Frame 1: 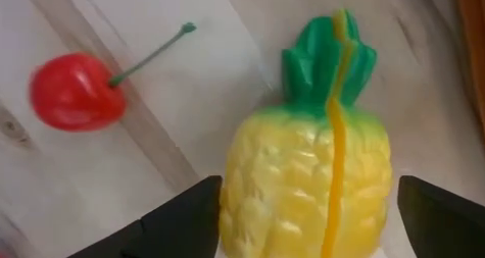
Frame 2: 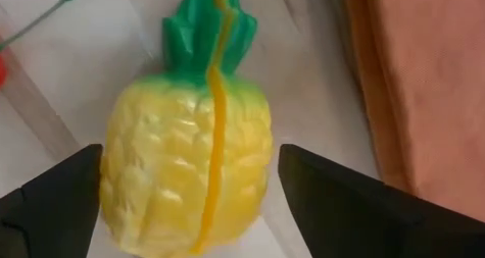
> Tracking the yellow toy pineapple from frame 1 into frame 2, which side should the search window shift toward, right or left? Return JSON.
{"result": "left"}
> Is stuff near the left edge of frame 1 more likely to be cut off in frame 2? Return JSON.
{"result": "yes"}
